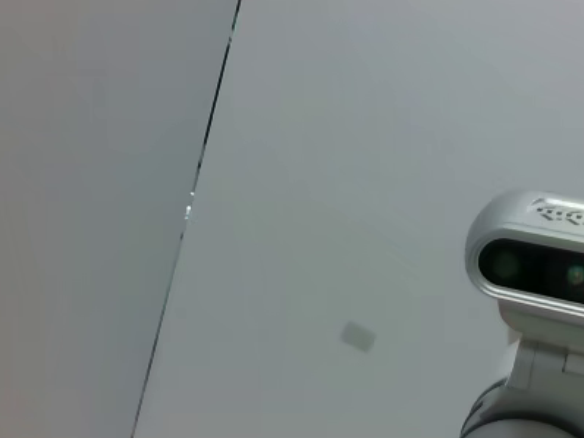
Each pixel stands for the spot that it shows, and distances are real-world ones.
Kindly provide the distance between the point at (385, 354) and the point at (546, 13). -> A straight line from the point at (385, 354) to the point at (546, 13) would be 341mm long.
Could you tell me how far apart the point at (407, 112) and the point at (517, 124) really are? -> Measured in 3D, the distance from the point at (407, 112) to the point at (517, 124) is 99mm.
does the point at (360, 84) exceed 400mm in distance from the camera -> yes
How far are the point at (581, 122) and the point at (402, 160) from each other? -> The point at (581, 122) and the point at (402, 160) sit about 157mm from each other.
Depth of the point at (385, 354) from the viewer? -> The depth at the point at (385, 354) is 832mm.
If I'm looking through this camera, how far away is the point at (517, 124)? -> The depth at the point at (517, 124) is 837mm.
How far into the scene is the point at (581, 122), counting from the camera? -> Along the camera's viewing axis, the point at (581, 122) is 826mm out.
